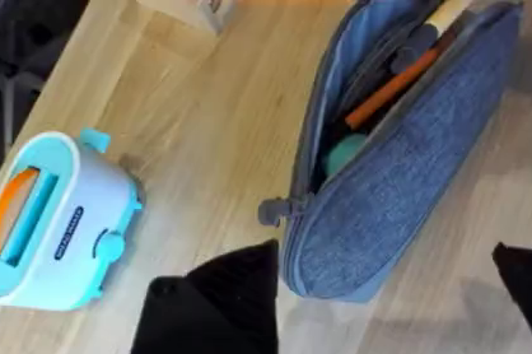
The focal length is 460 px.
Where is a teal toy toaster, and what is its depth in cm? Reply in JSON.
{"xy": [50, 240], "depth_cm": 33.7}
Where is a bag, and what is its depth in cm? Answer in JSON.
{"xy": [355, 212], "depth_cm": 28.0}
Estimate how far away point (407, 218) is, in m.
0.315
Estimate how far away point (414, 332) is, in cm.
33.5
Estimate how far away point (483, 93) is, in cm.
30.4
